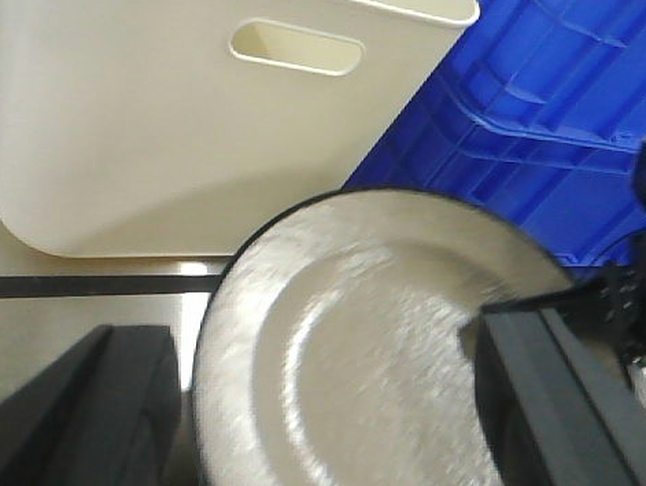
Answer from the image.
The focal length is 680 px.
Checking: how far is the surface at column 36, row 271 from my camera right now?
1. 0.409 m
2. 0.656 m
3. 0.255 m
1. 0.409 m
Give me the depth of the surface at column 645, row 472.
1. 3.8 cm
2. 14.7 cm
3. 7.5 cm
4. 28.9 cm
3. 7.5 cm
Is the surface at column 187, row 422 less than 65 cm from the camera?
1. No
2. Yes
2. Yes
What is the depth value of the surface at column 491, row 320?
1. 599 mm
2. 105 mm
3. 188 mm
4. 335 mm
2. 105 mm
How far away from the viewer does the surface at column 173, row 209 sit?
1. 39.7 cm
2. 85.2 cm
1. 39.7 cm
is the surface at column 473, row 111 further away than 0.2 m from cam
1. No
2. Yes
2. Yes
